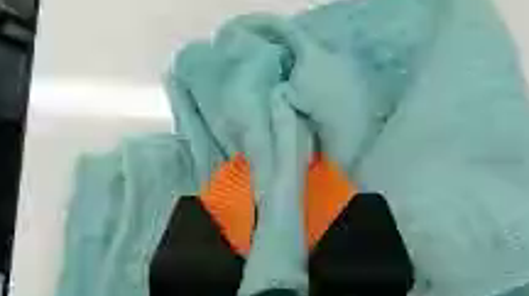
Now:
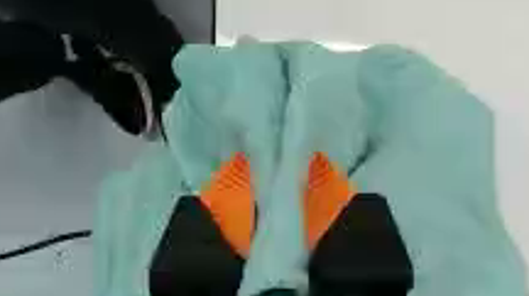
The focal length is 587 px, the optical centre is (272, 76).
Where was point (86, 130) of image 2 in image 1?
out of view
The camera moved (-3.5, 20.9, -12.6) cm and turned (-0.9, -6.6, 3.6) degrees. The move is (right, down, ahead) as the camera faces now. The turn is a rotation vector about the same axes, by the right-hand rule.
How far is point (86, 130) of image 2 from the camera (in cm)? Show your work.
In image 1: out of view, so can't triangulate
Depth ~ 112.5 cm
